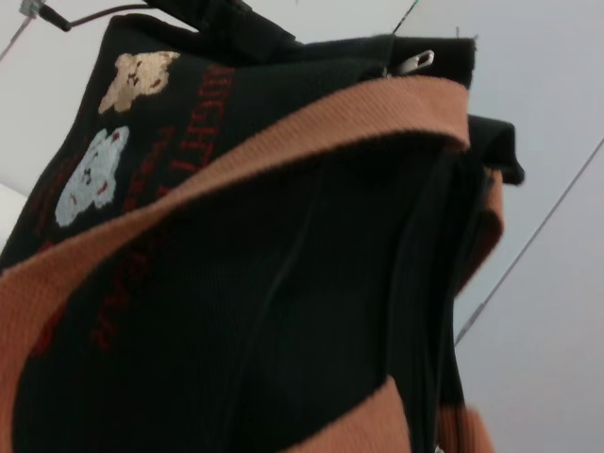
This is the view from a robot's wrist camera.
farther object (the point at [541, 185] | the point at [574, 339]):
point at [541, 185]
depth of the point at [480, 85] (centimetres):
67.4
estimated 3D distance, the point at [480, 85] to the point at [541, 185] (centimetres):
16.4
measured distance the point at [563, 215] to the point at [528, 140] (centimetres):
10.0
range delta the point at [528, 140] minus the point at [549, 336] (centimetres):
9.9
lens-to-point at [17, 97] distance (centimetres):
60.9
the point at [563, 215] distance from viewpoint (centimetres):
54.7
